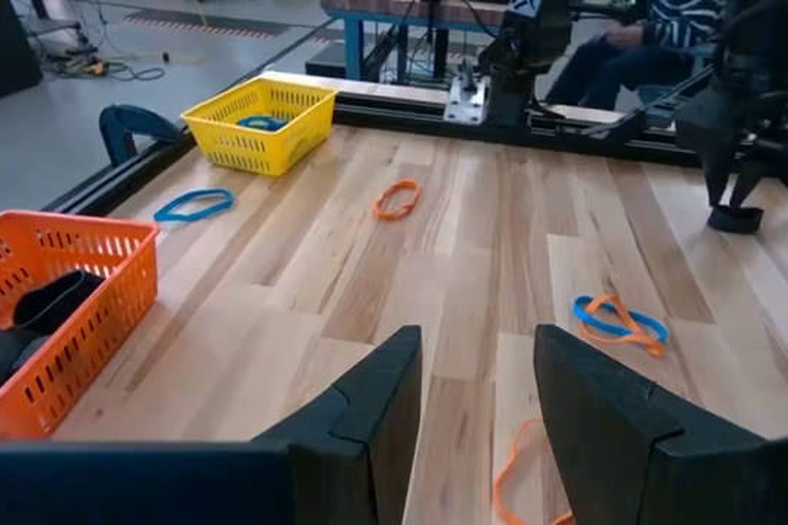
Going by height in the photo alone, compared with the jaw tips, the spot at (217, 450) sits lower.
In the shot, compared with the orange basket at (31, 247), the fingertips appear lower.
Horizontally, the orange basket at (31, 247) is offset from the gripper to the left.
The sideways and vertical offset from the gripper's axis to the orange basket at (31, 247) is 30.6 centimetres to the left and 4.6 centimetres down.
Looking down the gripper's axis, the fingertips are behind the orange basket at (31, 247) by 22.3 centimetres.
